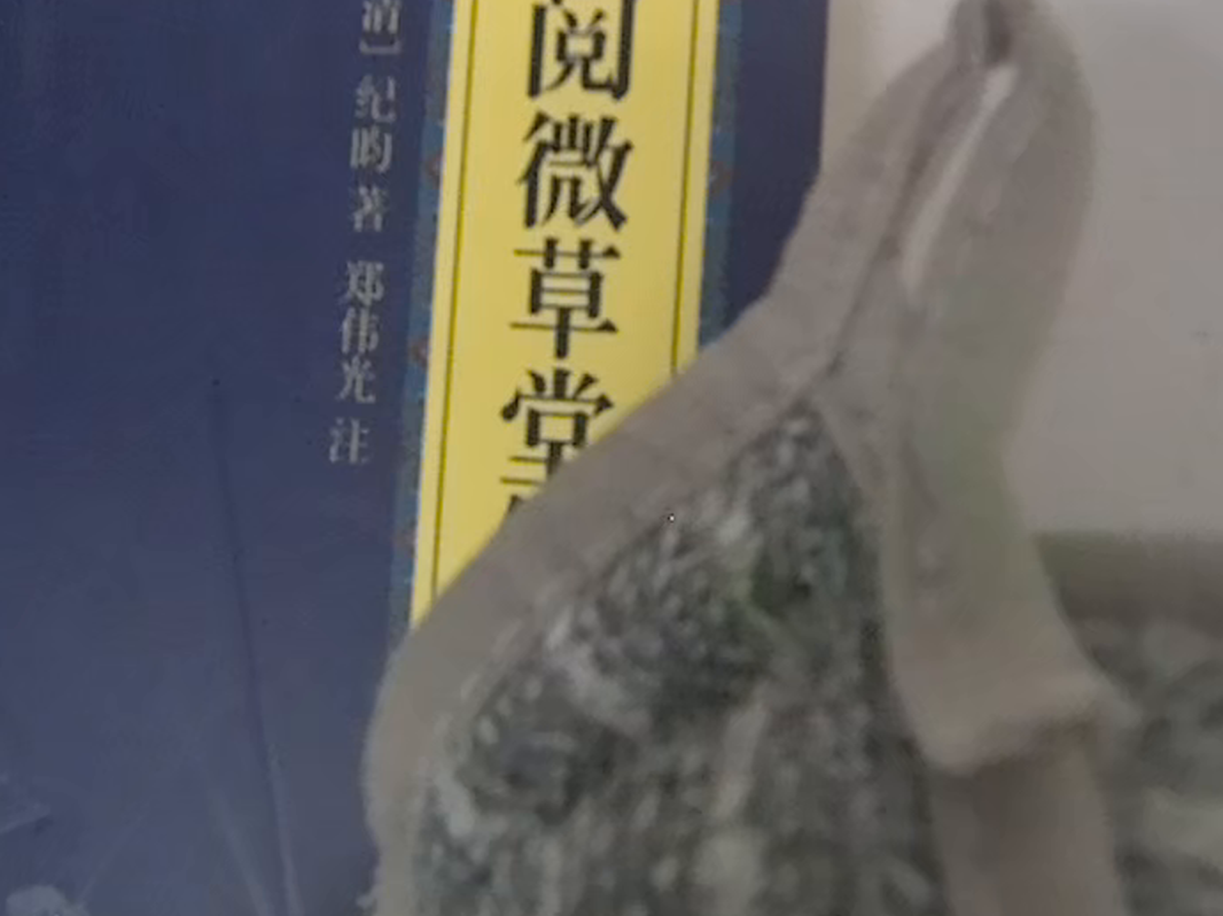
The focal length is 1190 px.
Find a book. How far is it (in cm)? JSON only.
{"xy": [312, 117], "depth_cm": 14.1}
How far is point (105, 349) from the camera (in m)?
0.145
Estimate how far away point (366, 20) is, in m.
0.140
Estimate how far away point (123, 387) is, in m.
0.144
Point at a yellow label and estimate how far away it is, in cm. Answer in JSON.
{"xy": [585, 6], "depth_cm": 13.5}
